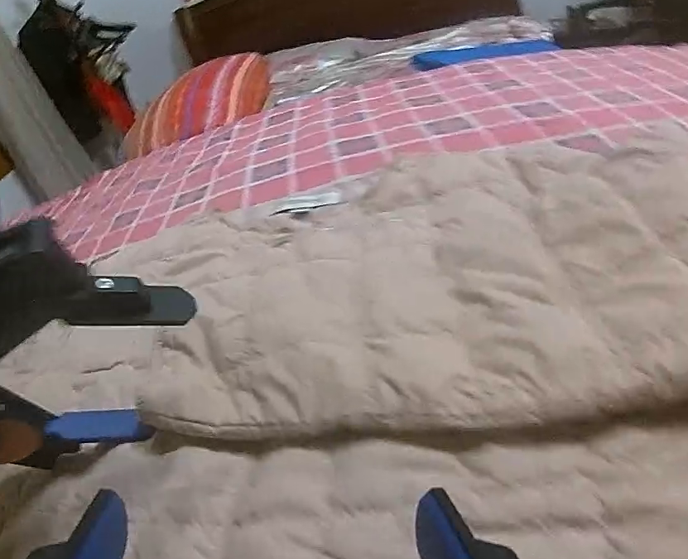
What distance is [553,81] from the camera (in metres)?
0.54

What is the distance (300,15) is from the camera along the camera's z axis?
8.952 feet

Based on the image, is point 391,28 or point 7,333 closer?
point 7,333

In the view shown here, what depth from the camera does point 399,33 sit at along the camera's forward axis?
8.875ft

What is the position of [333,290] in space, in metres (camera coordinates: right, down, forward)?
(-0.006, 0.006, 0.303)

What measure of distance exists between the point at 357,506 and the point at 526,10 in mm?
3092

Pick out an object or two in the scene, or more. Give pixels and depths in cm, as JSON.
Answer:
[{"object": "red-and-white checked cover", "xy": [642, 93], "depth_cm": 46.0}]

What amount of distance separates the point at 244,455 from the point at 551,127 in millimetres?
386

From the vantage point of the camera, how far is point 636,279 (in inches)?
9.58

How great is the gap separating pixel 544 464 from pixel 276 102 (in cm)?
210.7

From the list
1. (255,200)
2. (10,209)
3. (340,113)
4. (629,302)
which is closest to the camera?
(629,302)

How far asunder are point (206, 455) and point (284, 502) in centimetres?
5.7

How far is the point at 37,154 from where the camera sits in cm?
200.8

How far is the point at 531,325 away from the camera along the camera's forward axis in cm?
23.7

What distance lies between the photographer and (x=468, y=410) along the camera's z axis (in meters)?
0.21

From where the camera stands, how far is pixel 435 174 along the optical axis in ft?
1.28

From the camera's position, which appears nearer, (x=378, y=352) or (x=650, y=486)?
(x=650, y=486)

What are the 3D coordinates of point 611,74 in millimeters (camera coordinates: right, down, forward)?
(327, -260, 523)
